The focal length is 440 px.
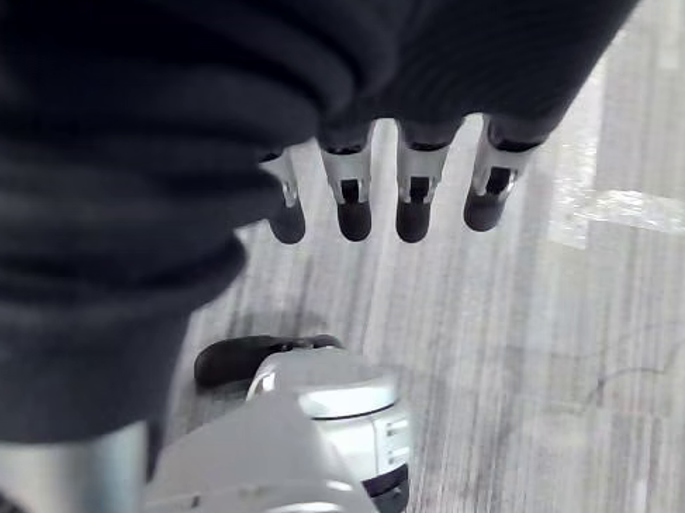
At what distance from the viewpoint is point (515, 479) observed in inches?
23.58

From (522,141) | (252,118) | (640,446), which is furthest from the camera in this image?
(640,446)

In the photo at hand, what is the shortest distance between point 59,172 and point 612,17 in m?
0.090

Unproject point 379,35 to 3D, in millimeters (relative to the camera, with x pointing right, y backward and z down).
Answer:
(6, -71, -34)

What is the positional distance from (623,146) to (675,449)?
431mm

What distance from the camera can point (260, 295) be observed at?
2.012 ft

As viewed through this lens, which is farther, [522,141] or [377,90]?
[522,141]

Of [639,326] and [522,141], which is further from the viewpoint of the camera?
[639,326]

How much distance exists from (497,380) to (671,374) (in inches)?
9.42

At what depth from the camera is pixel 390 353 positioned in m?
0.620

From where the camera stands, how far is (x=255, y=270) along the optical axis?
61.5 centimetres

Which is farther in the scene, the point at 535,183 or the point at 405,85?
the point at 535,183

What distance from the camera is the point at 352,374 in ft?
1.036

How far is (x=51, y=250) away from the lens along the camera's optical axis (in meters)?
0.062

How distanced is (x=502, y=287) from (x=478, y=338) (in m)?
0.081

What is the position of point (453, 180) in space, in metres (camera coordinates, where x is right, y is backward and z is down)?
(0.157, -0.629, -0.107)

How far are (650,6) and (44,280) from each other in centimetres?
85.1

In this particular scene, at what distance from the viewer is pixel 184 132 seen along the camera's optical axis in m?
0.063

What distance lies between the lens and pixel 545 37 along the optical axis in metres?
0.080

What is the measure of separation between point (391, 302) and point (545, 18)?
563 millimetres

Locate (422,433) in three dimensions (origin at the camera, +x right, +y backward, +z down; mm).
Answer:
(112, -606, 247)

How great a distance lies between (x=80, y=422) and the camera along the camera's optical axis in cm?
9.0

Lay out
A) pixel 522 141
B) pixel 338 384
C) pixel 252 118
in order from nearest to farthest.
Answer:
1. pixel 252 118
2. pixel 522 141
3. pixel 338 384
